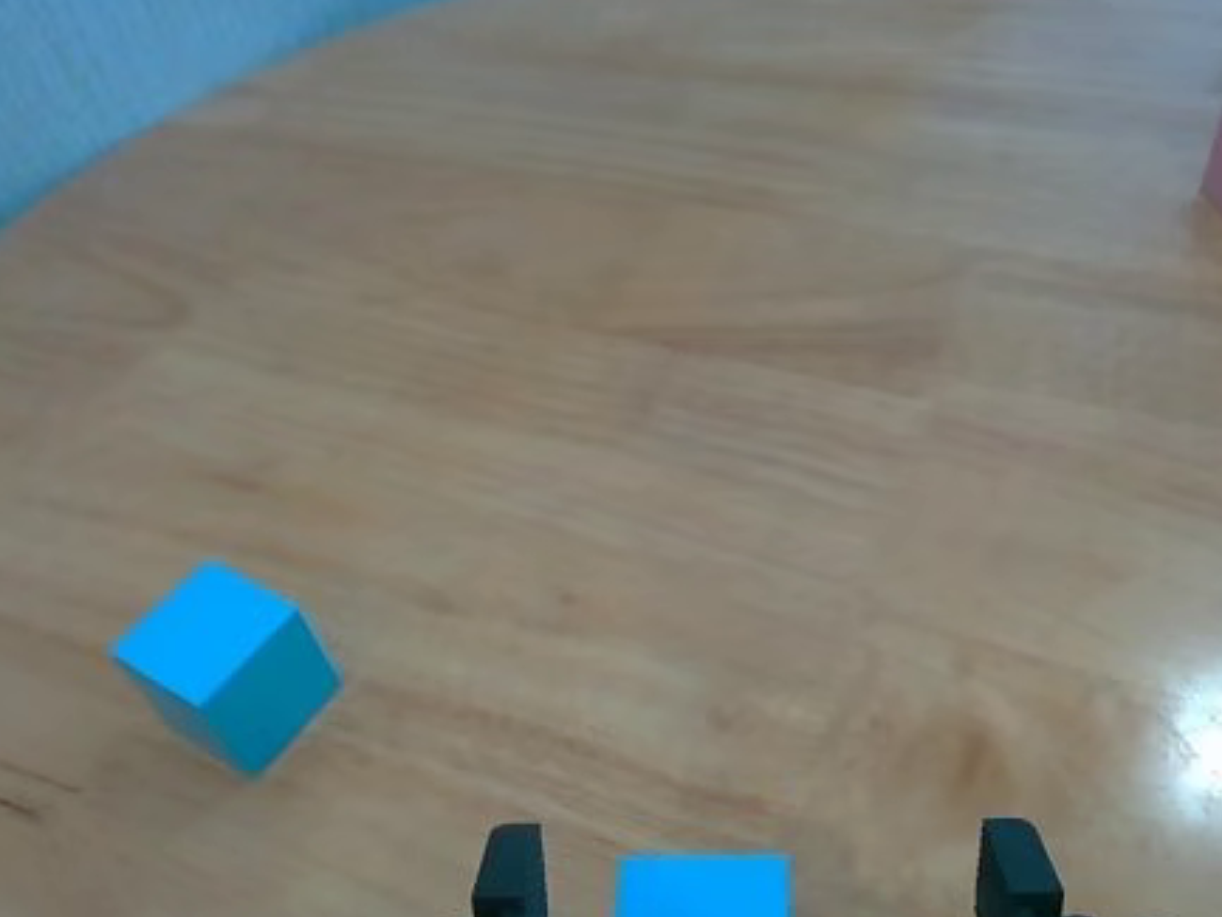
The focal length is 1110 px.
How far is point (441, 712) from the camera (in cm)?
25.8
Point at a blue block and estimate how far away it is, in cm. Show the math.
Pixel: (232, 664)
Edge pixels: (167, 599), (301, 733)
Span in the image = √((301 - 167)² + (733 - 599)²) = 190 px
Actual span ≈ 4.2 cm
Depth = focal length · actual span / span in the image = 1110 · 4.2 / 190 = 24.5 cm
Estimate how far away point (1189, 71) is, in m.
0.414
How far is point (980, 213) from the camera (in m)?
0.367
